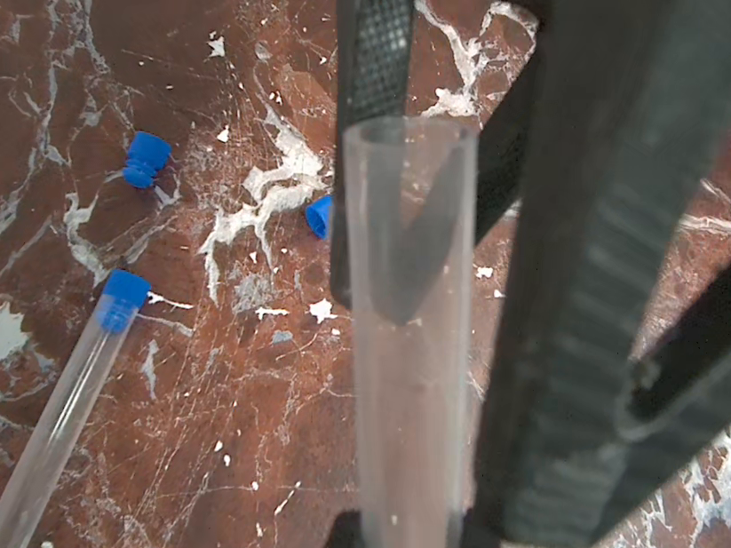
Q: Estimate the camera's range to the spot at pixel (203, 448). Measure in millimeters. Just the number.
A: 251
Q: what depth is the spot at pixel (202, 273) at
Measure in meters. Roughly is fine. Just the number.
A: 0.27
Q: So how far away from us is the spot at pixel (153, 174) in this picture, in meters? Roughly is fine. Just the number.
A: 0.27
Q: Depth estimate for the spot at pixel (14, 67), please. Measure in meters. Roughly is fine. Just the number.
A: 0.29
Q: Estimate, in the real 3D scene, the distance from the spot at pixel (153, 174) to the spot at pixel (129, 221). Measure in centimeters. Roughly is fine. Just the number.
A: 2
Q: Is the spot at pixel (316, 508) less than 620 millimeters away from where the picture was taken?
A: Yep.
